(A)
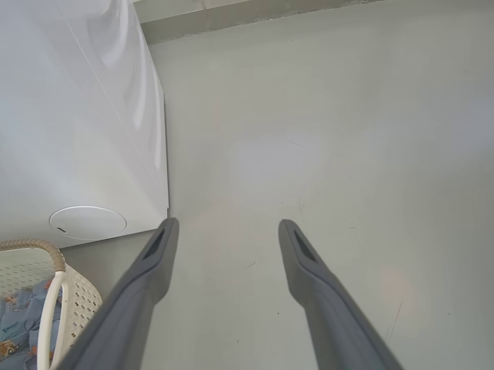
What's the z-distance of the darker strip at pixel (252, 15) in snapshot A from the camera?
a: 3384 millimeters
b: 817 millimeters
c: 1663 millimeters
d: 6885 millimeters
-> b: 817 millimeters
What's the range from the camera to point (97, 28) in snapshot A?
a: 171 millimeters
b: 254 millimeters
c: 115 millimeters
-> b: 254 millimeters
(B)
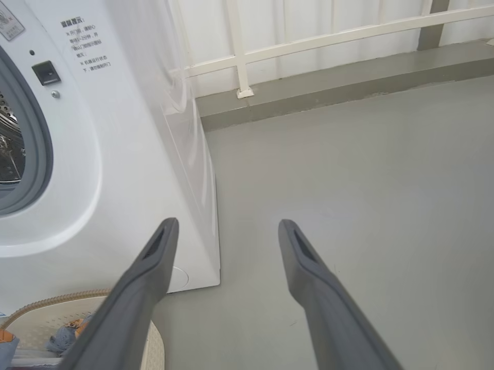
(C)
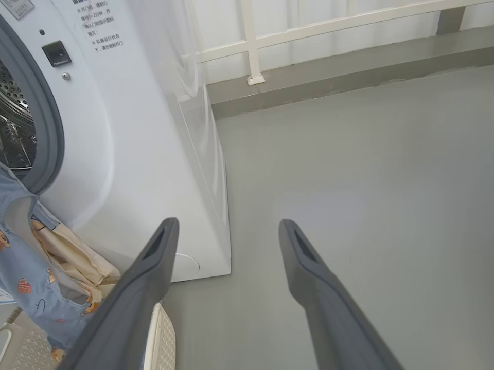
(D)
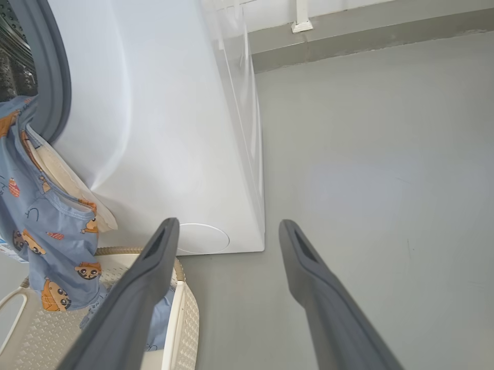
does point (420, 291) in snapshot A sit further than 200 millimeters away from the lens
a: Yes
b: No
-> a: Yes
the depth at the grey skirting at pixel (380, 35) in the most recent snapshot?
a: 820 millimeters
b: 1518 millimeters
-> a: 820 millimeters
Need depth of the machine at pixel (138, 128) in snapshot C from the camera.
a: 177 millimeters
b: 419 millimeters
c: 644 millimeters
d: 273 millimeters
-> d: 273 millimeters
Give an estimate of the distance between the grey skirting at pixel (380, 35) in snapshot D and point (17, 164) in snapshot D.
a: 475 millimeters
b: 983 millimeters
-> b: 983 millimeters
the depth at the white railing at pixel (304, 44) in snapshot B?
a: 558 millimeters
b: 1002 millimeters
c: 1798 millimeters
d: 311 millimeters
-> b: 1002 millimeters
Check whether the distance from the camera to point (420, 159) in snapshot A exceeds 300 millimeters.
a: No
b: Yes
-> b: Yes
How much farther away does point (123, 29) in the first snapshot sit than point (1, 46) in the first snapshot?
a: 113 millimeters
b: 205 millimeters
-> b: 205 millimeters
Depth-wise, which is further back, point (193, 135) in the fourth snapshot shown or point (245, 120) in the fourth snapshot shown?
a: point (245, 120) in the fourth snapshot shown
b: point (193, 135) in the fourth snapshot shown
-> a: point (245, 120) in the fourth snapshot shown
